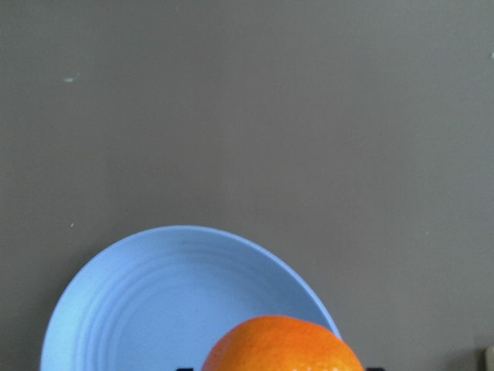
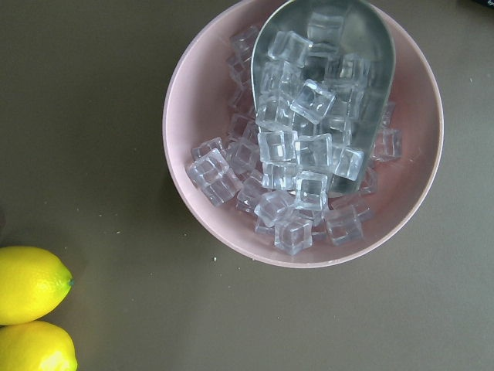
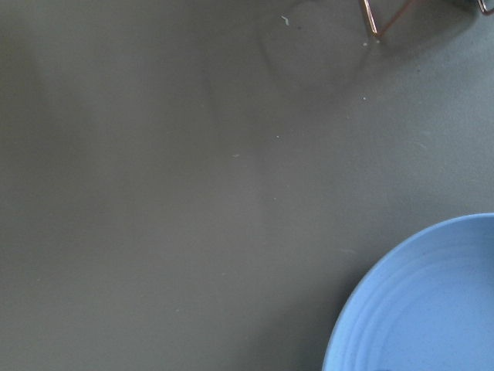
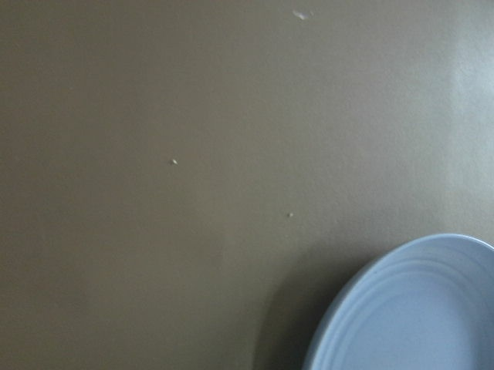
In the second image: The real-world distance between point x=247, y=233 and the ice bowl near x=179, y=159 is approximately 8 cm.
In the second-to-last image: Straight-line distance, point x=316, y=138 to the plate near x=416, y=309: 13 cm.
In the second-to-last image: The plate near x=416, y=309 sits 24 cm from the camera.
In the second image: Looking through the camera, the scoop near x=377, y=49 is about 25 cm away.
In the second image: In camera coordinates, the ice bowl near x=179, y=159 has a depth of 28 cm.
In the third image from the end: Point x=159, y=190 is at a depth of 35 cm.
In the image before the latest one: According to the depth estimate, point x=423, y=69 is 26 cm from the camera.
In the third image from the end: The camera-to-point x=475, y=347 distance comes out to 35 cm.
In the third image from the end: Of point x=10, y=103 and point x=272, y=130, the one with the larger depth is point x=10, y=103.
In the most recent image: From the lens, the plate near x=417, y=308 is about 26 cm away.
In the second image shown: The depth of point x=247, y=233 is 29 cm.
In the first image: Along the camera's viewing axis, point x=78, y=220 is 31 cm out.
